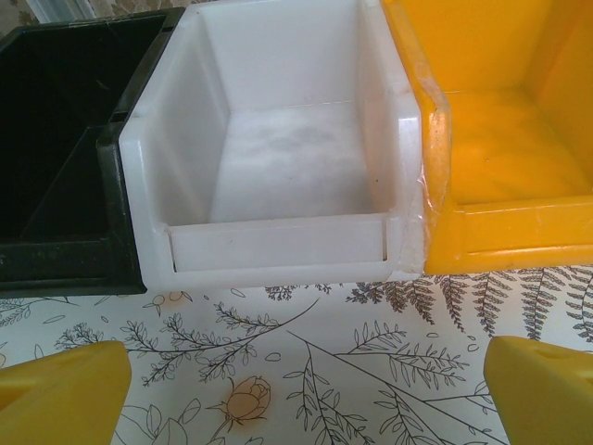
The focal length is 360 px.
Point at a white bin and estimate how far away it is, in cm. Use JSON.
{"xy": [271, 138], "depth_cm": 26.3}
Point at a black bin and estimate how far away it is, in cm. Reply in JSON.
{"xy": [75, 78], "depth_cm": 26.3}
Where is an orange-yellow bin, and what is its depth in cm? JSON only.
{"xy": [498, 69], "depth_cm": 25.6}
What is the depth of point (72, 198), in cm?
24.4
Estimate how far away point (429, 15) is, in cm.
22.9
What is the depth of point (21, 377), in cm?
7.2
